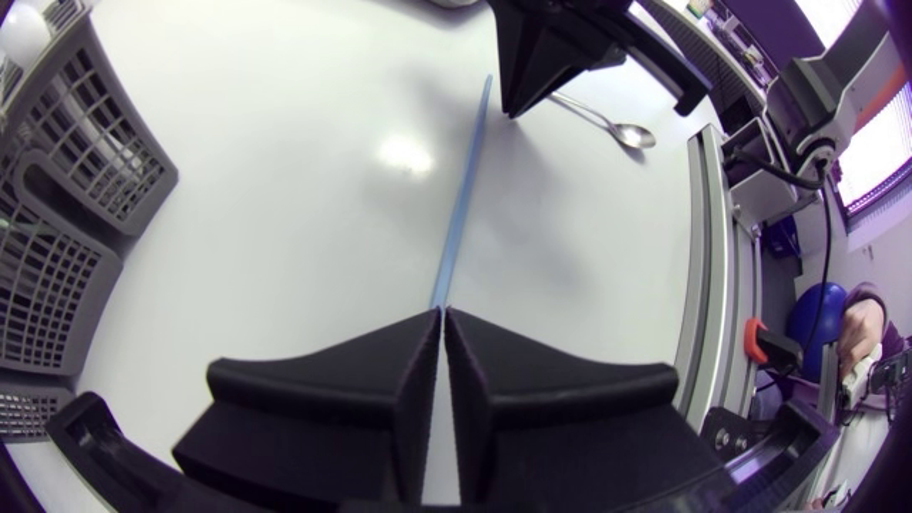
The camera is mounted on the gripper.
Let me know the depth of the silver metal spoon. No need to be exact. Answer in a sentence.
The silver metal spoon sits about 0.23m away.
